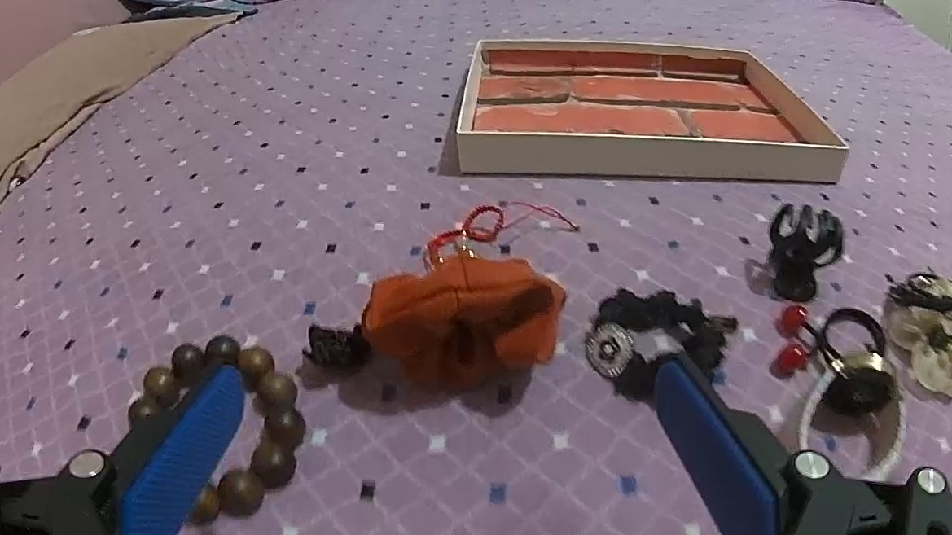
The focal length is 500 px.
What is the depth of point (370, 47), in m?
0.691
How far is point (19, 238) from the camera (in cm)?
35.0
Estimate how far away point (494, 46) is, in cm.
56.3
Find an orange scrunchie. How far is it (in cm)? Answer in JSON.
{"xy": [466, 322], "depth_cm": 20.1}
